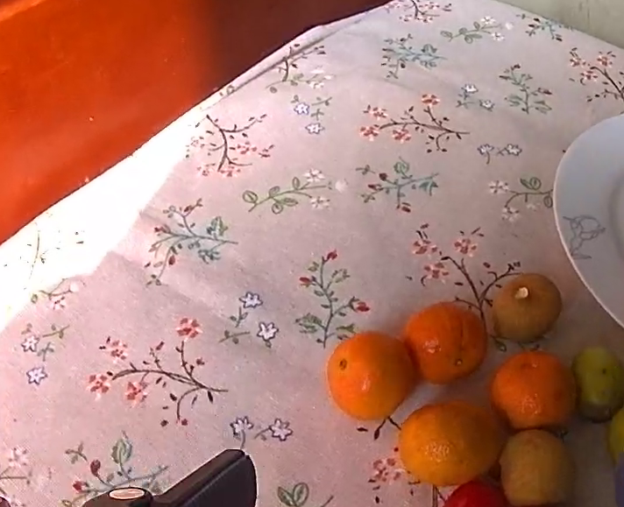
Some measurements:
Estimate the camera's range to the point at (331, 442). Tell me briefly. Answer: Somewhere near 23.6 centimetres.
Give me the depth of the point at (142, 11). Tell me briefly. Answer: 33.9 centimetres, roughly.
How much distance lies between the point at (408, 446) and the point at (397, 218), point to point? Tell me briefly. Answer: About 13.8 centimetres apart.
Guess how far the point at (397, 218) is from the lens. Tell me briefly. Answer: 32.0 centimetres, roughly.
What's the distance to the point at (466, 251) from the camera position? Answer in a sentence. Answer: The point at (466, 251) sits about 30.0 centimetres away.
